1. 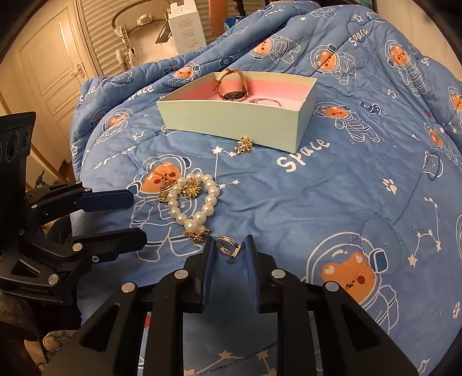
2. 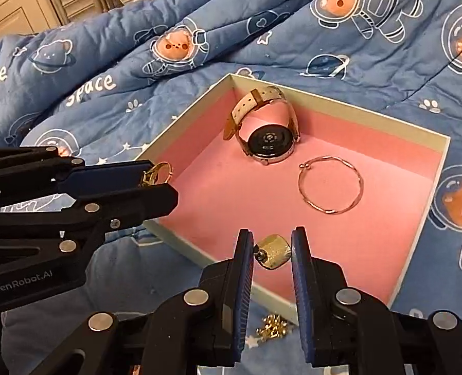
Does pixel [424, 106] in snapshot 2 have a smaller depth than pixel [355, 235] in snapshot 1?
No
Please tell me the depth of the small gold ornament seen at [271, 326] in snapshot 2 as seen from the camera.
0.183 m
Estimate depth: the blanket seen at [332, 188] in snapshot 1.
0.141 m
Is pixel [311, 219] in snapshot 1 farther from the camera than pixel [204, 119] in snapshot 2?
No
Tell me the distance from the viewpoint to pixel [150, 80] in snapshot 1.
0.335 m
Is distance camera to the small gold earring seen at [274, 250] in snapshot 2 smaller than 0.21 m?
Yes
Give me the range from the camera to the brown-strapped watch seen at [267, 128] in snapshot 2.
0.277 m
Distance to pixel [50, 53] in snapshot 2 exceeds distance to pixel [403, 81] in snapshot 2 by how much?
0.045 m
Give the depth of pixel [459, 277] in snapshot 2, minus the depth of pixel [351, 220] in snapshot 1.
0.042 m
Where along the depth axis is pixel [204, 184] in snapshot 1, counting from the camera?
0.164 m
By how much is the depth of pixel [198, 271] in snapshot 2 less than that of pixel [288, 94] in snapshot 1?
0.033 m
